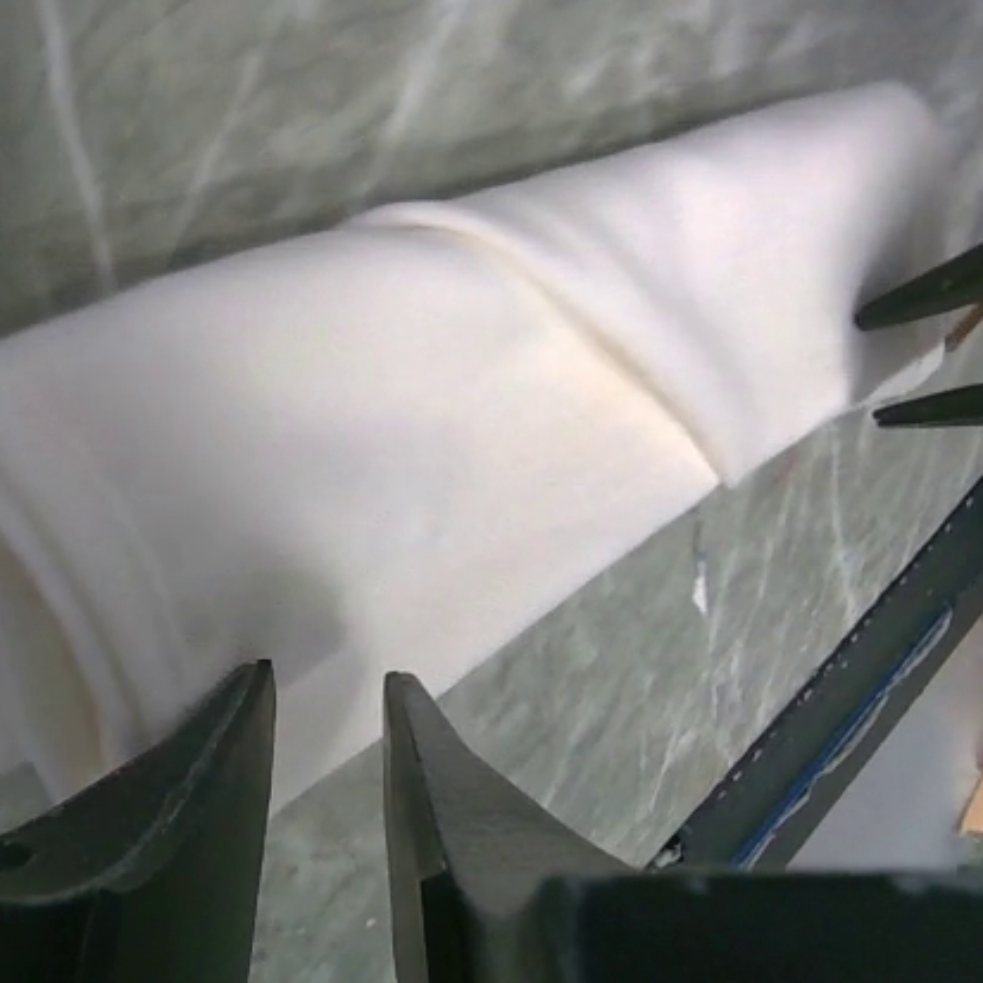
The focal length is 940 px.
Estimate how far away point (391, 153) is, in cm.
16.3
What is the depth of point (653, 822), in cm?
35.1
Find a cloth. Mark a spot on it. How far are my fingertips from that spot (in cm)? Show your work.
Where the fingertips would meet: at (326, 688), depth ≈ 14.9 cm
Cloth: at (336, 453), depth ≈ 14.9 cm
Forward = object depth - fingertip depth = 14.9 - 14.9 = 0.0 cm
Right of the fingertips ≈ 0.2 cm
Down from the fingertips ≈ -3.7 cm
Distance = √(forward² + right² + down²) = √(0.0² + 0.2² + (-3.7)²) = 3.7 cm
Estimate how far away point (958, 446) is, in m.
0.41
